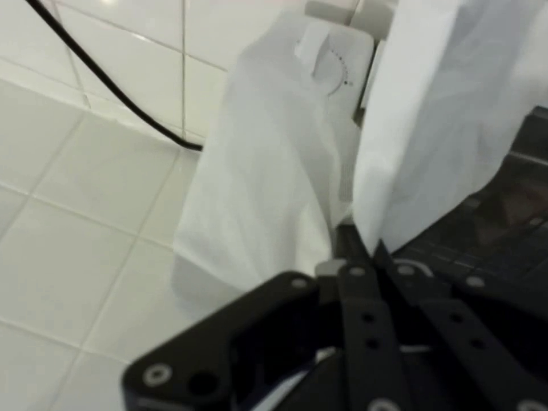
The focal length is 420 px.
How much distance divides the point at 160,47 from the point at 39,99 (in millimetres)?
202

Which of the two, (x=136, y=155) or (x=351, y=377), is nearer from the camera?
(x=351, y=377)

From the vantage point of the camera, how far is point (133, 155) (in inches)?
17.74

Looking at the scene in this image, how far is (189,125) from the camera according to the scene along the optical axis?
0.427 meters

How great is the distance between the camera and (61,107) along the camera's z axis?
46.1 cm

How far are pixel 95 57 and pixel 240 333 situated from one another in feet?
1.181

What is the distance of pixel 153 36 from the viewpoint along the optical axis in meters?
0.333

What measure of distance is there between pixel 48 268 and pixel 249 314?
35.1 cm

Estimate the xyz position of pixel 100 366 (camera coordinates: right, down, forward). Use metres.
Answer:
(-0.149, 0.139, 0.364)

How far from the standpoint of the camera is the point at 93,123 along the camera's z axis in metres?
0.459

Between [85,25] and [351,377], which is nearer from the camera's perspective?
[351,377]

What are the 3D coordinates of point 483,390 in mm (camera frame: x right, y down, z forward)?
(38, 33, 74)

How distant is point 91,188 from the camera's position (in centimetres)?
42.8

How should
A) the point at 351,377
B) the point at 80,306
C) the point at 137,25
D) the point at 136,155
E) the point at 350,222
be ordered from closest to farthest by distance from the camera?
the point at 351,377
the point at 350,222
the point at 137,25
the point at 80,306
the point at 136,155

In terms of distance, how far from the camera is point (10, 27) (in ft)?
1.253

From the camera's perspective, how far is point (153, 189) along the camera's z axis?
43.8 centimetres

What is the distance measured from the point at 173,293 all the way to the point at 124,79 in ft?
0.666

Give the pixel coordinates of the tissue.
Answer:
(265, 159)
